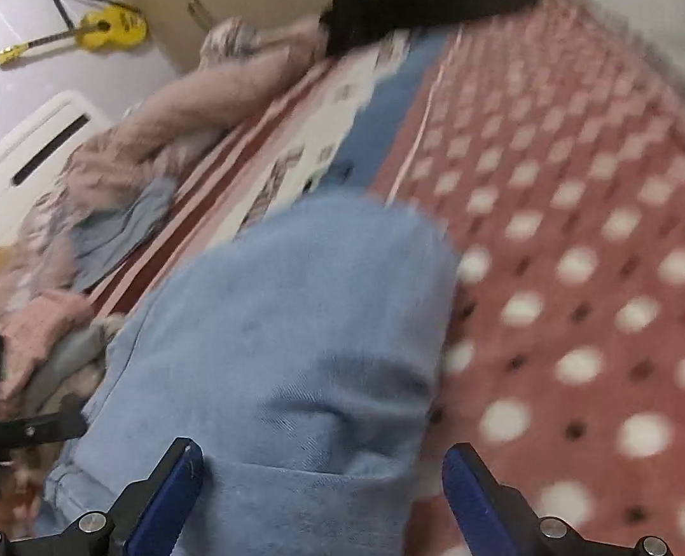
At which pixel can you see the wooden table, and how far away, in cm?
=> I can't spot any wooden table.
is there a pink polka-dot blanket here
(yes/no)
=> yes
